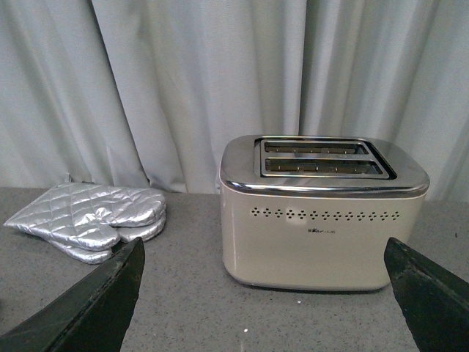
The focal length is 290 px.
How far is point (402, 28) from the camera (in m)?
0.46
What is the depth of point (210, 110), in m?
0.52
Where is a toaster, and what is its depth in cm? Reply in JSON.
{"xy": [313, 205], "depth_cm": 32.3}
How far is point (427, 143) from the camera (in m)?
0.56
